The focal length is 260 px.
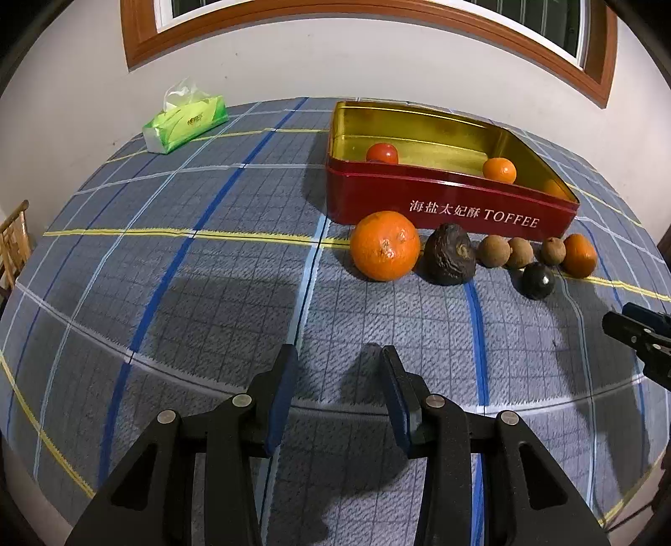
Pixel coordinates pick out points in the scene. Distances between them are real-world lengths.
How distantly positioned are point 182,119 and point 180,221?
24.0 cm

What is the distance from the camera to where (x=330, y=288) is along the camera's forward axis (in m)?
0.153

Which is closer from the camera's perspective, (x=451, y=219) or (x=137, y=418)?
(x=137, y=418)

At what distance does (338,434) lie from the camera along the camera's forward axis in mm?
105

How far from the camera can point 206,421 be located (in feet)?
0.222

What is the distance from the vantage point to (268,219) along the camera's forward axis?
192 millimetres

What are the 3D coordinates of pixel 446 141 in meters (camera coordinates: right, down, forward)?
(0.143, -0.187, 0.281)

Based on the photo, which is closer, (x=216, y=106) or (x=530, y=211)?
(x=530, y=211)

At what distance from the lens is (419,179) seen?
0.153 metres

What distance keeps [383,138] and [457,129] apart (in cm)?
10.2

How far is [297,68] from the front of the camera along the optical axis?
0.474 metres

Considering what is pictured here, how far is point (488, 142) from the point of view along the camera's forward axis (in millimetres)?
269

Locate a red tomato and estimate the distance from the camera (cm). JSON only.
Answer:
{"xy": [382, 153], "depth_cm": 21.2}

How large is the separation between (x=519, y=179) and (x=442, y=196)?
19.0 centimetres

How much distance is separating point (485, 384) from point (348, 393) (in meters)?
0.075

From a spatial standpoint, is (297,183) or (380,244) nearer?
(380,244)

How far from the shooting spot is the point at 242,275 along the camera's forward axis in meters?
0.159

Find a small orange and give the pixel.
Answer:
(579, 255)

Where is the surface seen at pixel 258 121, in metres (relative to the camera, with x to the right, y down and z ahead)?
(-0.129, -0.264, 0.346)
